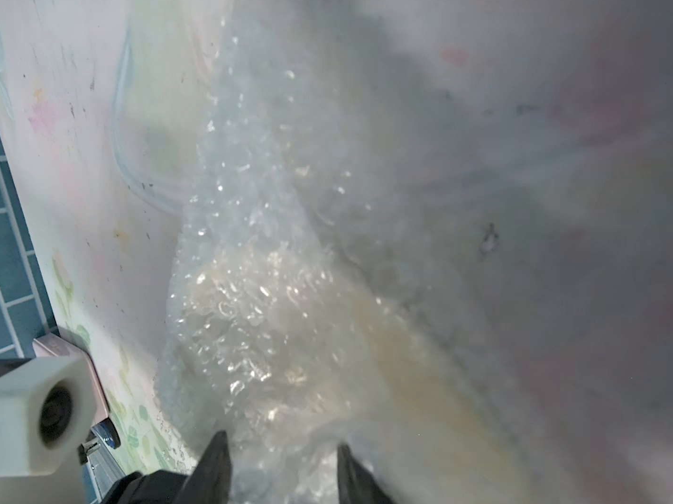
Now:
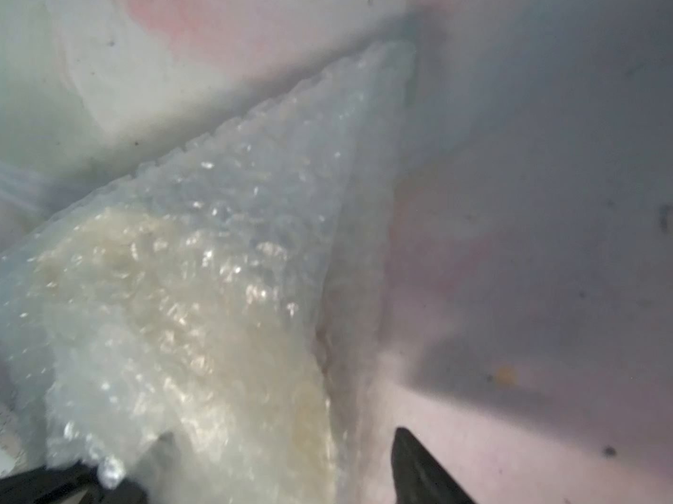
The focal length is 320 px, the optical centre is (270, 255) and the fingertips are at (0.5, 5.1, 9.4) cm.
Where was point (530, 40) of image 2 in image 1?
out of view
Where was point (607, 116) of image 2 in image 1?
out of view
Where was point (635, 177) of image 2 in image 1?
out of view
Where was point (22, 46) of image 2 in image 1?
[159, 50]
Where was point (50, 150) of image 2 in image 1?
[193, 155]
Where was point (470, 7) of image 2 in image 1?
out of view
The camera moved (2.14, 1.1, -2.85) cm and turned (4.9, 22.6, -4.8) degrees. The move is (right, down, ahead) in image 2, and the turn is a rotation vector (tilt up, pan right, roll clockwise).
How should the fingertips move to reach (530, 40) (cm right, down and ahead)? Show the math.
Same point in image 1: out of view, so can't triangulate
Estimated depth ≈ 8.3 cm
Right of the camera ≈ 6.8 cm
Down from the camera ≈ -5.3 cm
From the fingertips = (right, down, depth) - fingertips = (6.8, -5.3, 8.3) - (0.5, 5.1, 9.4) = (6.3, -10.4, -1.1) cm
Between the fingers? no
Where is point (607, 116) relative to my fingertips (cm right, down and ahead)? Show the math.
Same point in image 1: out of view, so can't triangulate
Estimated depth ≈ 8.1 cm
Right of the camera ≈ 8.6 cm
Down from the camera ≈ -3.3 cm
From the fingertips = (right, down, depth) - fingertips = (8.6, -3.3, 8.1) - (0.5, 5.1, 9.4) = (8.1, -8.4, -1.3) cm
Between the fingers? no
